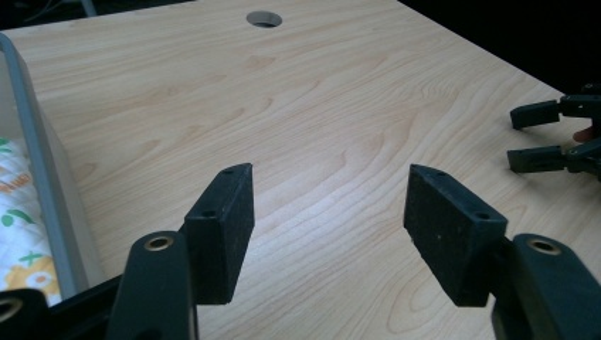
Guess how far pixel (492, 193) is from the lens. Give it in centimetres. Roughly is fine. 27
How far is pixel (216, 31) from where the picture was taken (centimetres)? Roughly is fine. 39
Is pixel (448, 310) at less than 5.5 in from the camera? no
